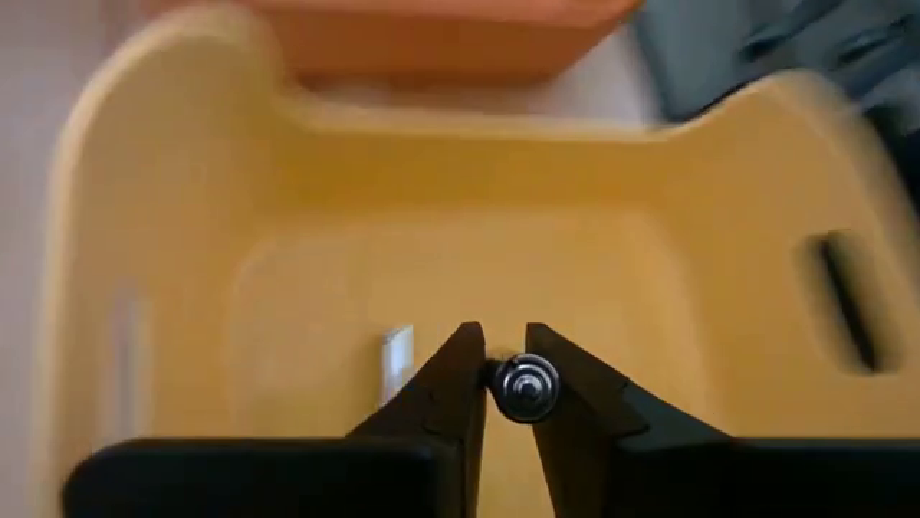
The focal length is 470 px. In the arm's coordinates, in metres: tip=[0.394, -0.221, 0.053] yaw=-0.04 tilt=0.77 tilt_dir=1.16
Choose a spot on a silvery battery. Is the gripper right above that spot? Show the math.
Silvery battery: pixel (525, 387)
Where the gripper would land: (438, 374)
Gap right in the picture ≈ -0.008 m (as if seen from straight overhead; perspective puts the point's pixel right of the landing spot)
Gap up in the picture ≈ -0.013 m
Picture right, in the arm's axes = (cos(yaw), sin(yaw)) = (cos(-0.04), sin(-0.04)) = (0.999, -0.040)
Picture up, in the arm's axes = (-sin(yaw), cos(yaw)) = (0.040, 0.999)
Move = gap right × picture right + gap up × picture up = -0.008 × (0.999, -0.040) + (-0.013) × (0.040, 0.999) = (-0.009, -0.013) m
New position = tip + move = (0.394, -0.221) + (-0.009, -0.013) = (0.385, -0.234) m
Length of the move = √((-0.009)² + (-0.013)²) = 0.016 m
Lined up (within 0.02 m)? 0.016 < 0.02, so yes
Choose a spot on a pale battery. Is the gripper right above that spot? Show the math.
Pale battery: pixel (396, 359)
Where the gripper would land: (438, 374)
Gap right in the picture ≈ -0.014 m
Gap up in the picture ≈ 0.004 m
Picture right, in the arm's axes = (cos(yaw), sin(yaw)) = (cos(-0.04), sin(-0.04)) = (0.999, -0.040)
Picture up, in the arm's axes = (-sin(yaw), cos(yaw)) = (0.040, 0.999)
Move = gap right × picture right + gap up × picture up = -0.014 × (0.999, -0.040) + 0.004 × (0.040, 0.999) = (-0.014, 0.005) m
New position = tip + move = (0.394, -0.221) + (-0.014, 0.005) = (0.380, -0.216) m
Length of the move = √((-0.014)² + 0.005²) = 0.015 m
Lined up (within 0.02 m)? 0.015 < 0.02, so yes
